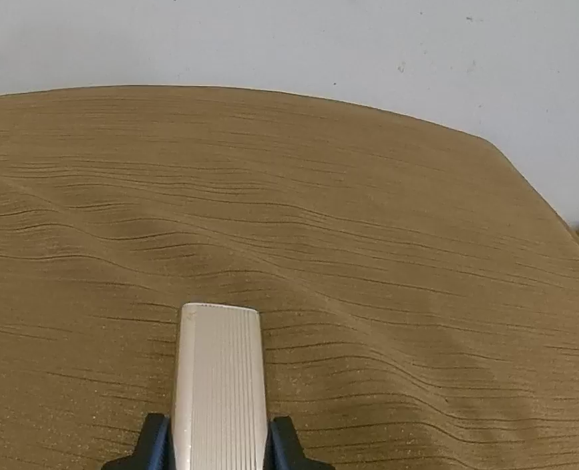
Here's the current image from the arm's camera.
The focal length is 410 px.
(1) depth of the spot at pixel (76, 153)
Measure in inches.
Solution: Approximately 9.1 in.
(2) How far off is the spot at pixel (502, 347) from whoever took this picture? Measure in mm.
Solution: 171 mm from the camera.
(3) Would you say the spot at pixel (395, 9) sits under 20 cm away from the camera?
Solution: nope
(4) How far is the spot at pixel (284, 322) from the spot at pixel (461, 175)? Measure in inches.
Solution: Roughly 8.8 in in a straight line.
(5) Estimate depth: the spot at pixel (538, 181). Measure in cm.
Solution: It's about 46.3 cm away.
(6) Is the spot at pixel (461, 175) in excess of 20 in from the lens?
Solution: nope
